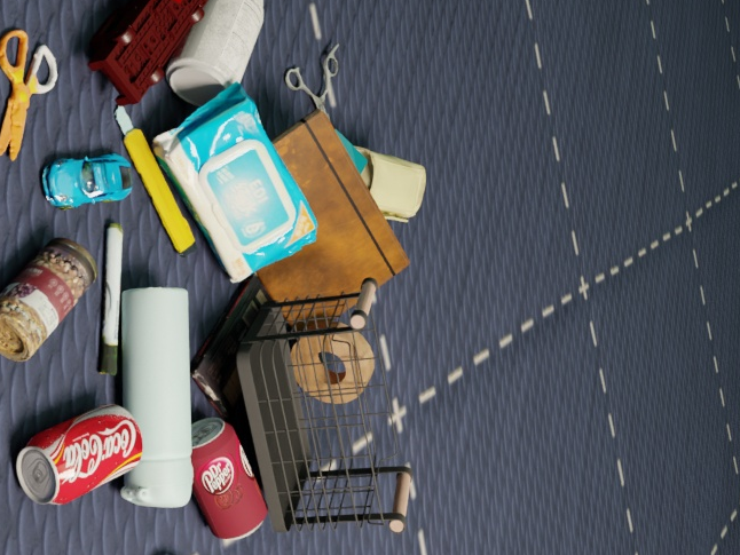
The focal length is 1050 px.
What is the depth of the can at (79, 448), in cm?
92.9
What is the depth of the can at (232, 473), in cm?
106.6
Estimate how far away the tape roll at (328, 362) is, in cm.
121.2
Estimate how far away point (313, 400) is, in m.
1.045
